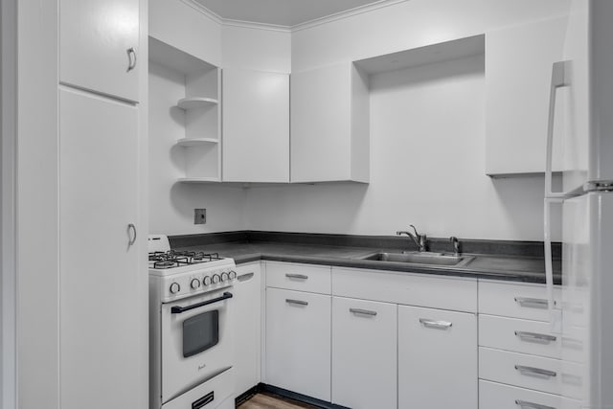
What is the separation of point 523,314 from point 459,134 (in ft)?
4.05

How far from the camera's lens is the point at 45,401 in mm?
1351

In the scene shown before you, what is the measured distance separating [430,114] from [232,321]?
1859 millimetres

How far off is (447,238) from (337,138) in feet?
3.26

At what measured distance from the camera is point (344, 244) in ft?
9.55

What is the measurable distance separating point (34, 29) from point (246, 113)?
1533 millimetres

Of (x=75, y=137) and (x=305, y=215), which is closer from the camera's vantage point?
(x=75, y=137)

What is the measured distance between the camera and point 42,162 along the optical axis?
134cm

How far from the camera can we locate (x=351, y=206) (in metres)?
2.90

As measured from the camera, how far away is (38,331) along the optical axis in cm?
132

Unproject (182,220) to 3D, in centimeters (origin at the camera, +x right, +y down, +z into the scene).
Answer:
(-91, 12, 281)

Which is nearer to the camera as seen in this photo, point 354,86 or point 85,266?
point 85,266

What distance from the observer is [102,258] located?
1564 millimetres

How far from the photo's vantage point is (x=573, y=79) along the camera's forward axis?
0.78 metres

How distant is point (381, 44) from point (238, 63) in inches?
40.9

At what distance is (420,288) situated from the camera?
1.98 m

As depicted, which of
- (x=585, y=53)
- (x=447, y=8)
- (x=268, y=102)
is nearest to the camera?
(x=585, y=53)

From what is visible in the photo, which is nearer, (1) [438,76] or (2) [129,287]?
(2) [129,287]

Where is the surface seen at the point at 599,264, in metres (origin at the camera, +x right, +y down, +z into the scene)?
(0.46, 0.09, 0.60)

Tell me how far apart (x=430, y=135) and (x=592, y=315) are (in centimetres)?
215

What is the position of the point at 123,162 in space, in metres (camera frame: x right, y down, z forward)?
(-0.79, -0.18, 1.65)

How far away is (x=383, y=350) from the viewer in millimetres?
2076

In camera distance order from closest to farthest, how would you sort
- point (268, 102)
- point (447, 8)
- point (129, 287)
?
point (129, 287) → point (447, 8) → point (268, 102)
